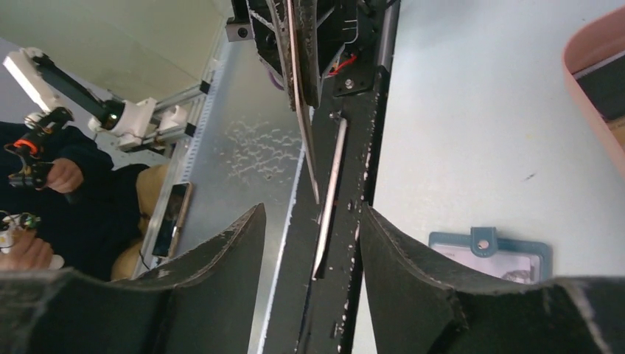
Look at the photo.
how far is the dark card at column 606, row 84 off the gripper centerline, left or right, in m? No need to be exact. right 0.26
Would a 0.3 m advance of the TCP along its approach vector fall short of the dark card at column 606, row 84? no
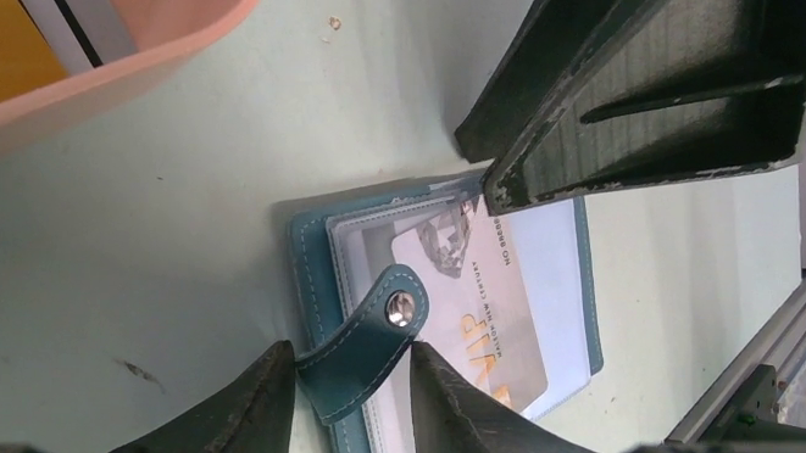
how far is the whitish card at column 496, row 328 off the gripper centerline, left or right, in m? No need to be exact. right 0.05
